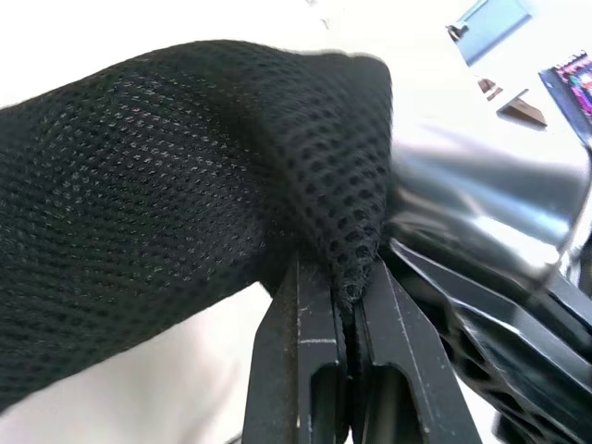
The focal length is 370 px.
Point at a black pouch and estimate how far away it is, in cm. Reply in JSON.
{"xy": [166, 195], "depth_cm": 9.1}
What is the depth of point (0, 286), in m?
0.082
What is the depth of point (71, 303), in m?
0.084
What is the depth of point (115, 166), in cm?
9.1
